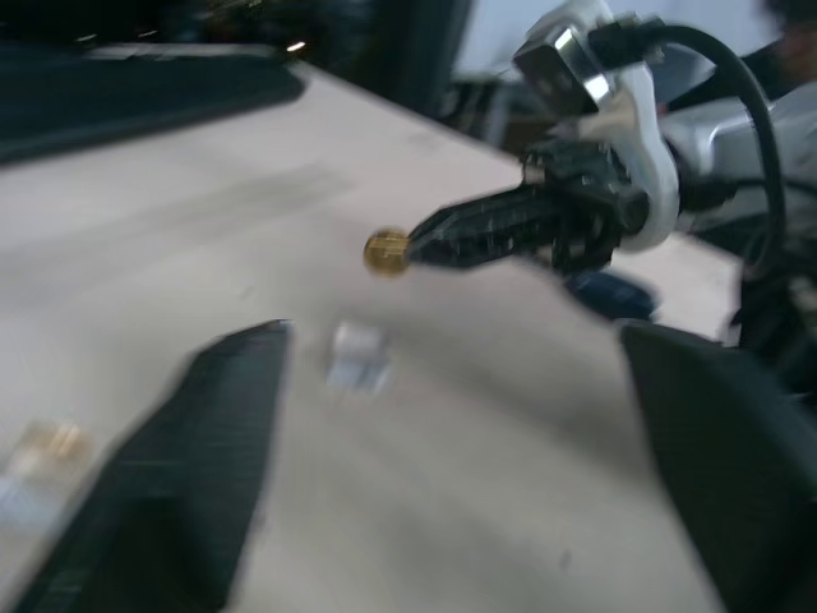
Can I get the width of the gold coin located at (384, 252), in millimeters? It's about 21 mm across.
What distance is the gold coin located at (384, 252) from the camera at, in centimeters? Its depth is about 25.0 cm.
